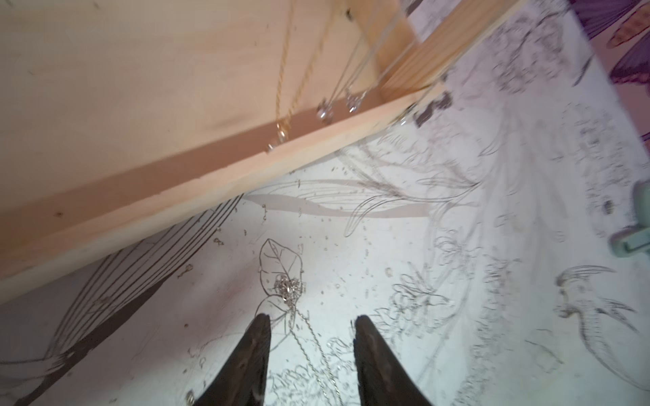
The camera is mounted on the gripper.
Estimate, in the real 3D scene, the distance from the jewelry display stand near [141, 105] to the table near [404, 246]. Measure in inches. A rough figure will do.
8 in

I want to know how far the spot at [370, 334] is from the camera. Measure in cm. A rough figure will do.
8 cm

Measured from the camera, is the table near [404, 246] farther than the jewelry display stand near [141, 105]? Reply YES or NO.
YES

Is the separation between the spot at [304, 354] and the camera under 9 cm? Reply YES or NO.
NO

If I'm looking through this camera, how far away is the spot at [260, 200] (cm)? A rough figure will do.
15 cm

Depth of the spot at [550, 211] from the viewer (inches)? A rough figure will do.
10 in

